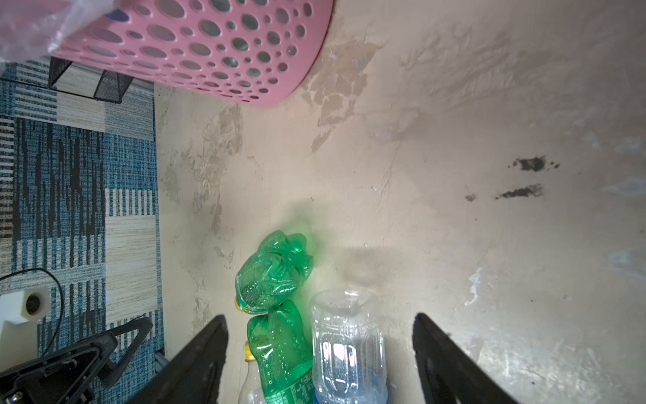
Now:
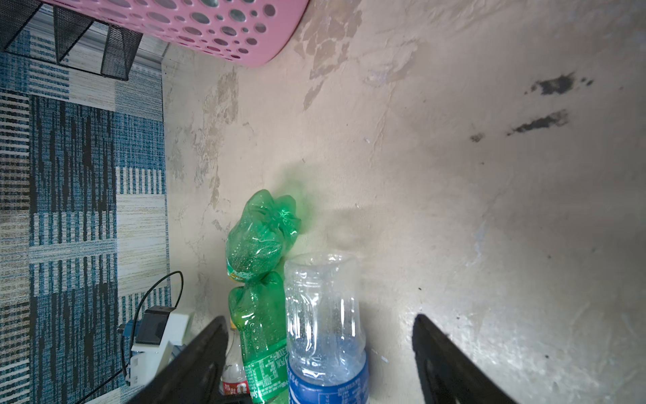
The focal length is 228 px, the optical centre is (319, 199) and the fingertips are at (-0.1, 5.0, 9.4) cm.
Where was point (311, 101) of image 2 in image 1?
[319, 146]
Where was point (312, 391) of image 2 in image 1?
out of view
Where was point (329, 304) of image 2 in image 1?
[356, 342]
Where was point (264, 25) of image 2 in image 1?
[277, 78]
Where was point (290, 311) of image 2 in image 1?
[317, 348]
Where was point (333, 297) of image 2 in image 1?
[360, 335]
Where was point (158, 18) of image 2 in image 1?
[182, 76]
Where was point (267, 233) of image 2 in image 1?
[284, 273]
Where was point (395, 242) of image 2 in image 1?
[402, 281]
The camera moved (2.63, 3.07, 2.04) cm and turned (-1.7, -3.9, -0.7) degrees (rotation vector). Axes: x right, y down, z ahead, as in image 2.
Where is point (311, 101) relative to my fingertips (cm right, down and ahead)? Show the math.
Same point in image 1: (319, 146)
Lens distortion: small, but non-square pixels can throw off triangulation
Depth by eye ≈ 23.6 cm
Right of the camera ≈ -0.9 cm
Down from the camera ≈ -9.5 cm
From the fingertips = (right, down, depth) − fingertips = (-0.9, -9.5, 23.6) − (-0.1, 5.0, 9.4) = (-0.8, -14.5, 14.2) cm
Between the fingers? no
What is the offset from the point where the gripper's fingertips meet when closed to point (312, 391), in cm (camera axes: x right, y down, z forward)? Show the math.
Same point in image 1: out of view, so can't triangulate
Depth by eye ≈ 15.4 cm
Right of the camera ≈ -0.4 cm
Down from the camera ≈ 12.2 cm
From the fingertips = (right, down, depth) − fingertips = (-0.4, 12.2, 15.4) − (-0.1, 5.0, 9.4) = (-0.3, 7.2, 6.0) cm
Between the fingers? no
